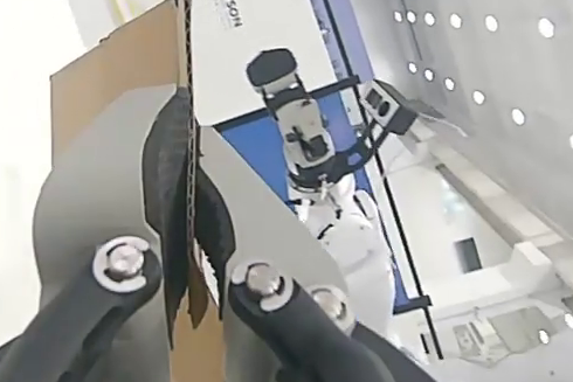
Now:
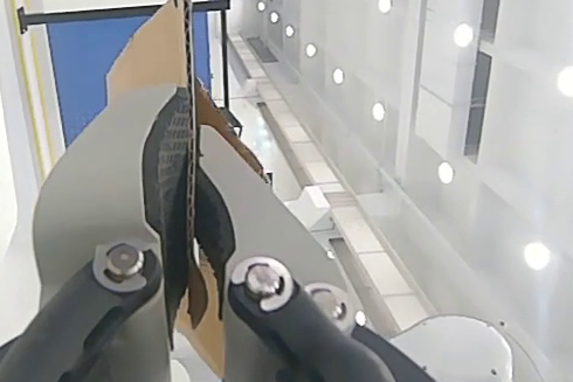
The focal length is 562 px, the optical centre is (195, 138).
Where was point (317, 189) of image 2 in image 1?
[530, 245]
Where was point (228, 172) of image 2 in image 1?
moved
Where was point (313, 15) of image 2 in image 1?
[471, 61]
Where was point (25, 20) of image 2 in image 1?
hidden
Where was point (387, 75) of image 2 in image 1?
out of view
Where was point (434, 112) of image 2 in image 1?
out of view
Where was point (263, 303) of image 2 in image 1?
on the gripper
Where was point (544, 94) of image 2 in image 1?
out of view
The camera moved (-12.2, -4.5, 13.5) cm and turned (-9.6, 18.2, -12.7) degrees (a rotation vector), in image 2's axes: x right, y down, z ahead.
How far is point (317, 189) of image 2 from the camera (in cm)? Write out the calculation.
Same point in image 1: (530, 245)
Lens distortion: too large to triangulate
Depth by eye ~ 717.7 cm
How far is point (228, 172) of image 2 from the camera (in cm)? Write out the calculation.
Same point in image 1: it moved, so can't triangulate
Depth by eye ~ 11.6 cm
